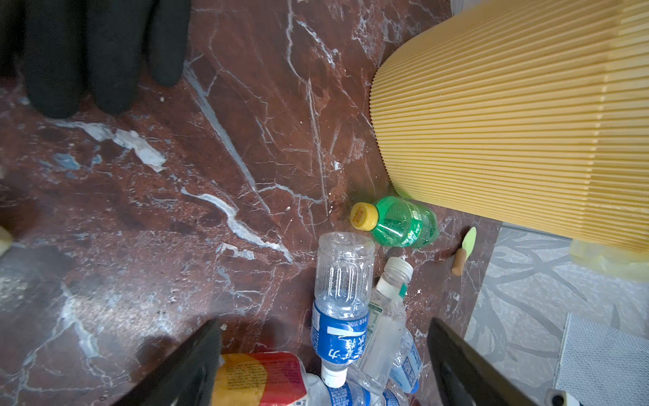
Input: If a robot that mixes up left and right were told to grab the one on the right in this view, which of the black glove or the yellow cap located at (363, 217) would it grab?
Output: The black glove.
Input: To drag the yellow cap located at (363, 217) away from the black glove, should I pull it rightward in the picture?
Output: Yes.
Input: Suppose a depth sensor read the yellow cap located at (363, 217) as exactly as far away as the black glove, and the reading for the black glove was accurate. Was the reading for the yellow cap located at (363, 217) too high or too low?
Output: Too low.
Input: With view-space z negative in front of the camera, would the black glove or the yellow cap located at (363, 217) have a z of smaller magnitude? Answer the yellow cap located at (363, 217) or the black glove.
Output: The black glove.
